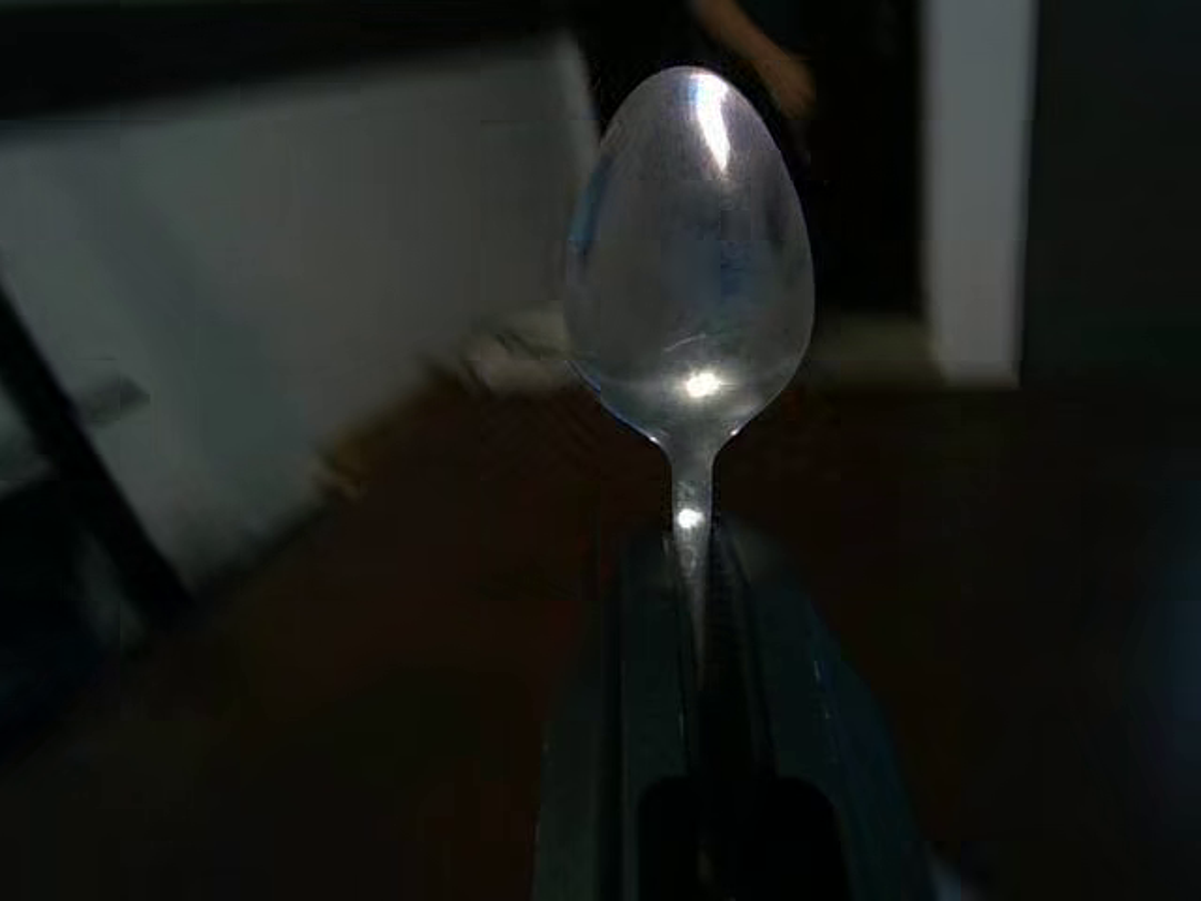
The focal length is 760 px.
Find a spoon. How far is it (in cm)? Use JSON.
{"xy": [689, 263], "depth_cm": 11.7}
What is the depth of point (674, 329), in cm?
11.9
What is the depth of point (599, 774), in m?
0.068
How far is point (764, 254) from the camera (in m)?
0.119
